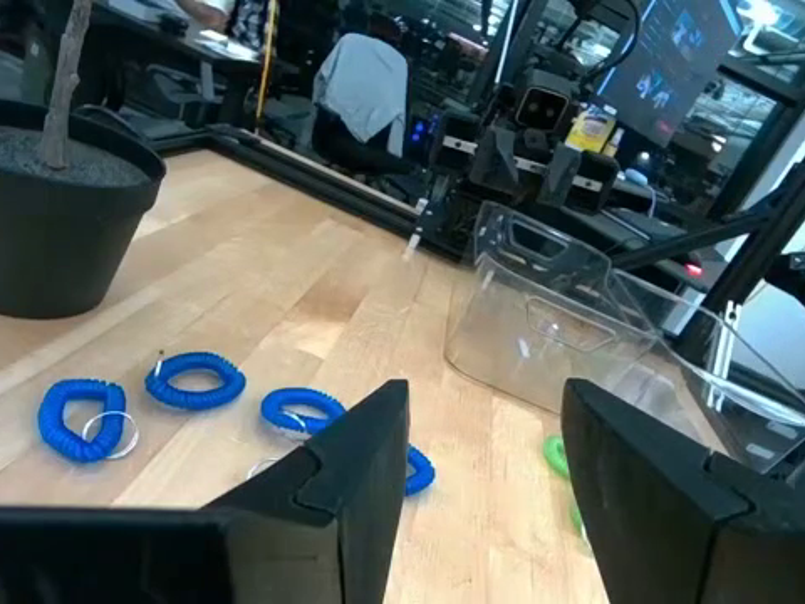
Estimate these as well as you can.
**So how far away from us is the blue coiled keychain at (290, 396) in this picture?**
13.5 in

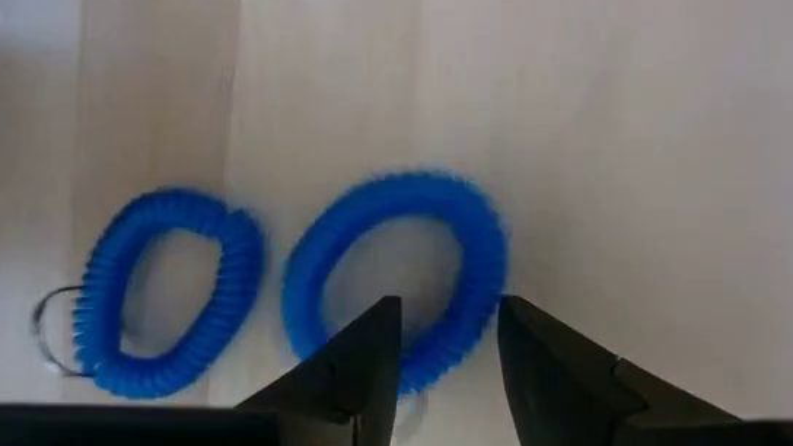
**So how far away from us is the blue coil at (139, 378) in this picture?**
4.7 in

